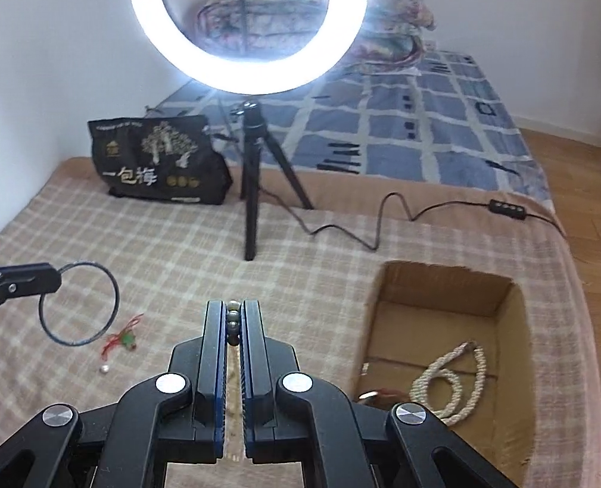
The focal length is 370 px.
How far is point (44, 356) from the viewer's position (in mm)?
359

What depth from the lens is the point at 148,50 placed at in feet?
2.86

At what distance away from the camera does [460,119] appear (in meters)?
0.82

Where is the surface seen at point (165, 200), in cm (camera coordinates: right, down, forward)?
(-22.3, -7.2, 57.8)

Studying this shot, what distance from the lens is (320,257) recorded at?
0.48 meters

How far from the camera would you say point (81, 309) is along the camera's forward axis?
41.7 cm

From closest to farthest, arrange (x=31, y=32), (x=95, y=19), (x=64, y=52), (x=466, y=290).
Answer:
(x=466, y=290), (x=31, y=32), (x=64, y=52), (x=95, y=19)

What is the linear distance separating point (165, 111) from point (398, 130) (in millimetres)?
627

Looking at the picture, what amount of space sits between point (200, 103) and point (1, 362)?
0.82 metres

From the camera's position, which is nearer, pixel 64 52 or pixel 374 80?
pixel 64 52

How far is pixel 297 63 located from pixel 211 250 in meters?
0.28

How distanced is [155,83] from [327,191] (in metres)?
0.70

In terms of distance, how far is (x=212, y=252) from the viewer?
496mm

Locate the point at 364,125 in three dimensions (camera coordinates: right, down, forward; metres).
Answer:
(0.152, -0.264, 0.794)

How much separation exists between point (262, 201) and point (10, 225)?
488mm

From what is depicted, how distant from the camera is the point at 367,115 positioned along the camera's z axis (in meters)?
0.83

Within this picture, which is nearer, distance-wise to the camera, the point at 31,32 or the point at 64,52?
the point at 31,32

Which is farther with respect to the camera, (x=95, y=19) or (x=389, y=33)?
(x=389, y=33)

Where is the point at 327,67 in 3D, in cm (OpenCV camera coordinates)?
(3.4, -17.8, 34.4)

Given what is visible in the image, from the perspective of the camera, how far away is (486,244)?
0.48 m

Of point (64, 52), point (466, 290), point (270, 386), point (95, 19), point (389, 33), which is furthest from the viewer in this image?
point (389, 33)

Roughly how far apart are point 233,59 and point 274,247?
0.825 feet

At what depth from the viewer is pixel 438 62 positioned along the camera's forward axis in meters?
1.18
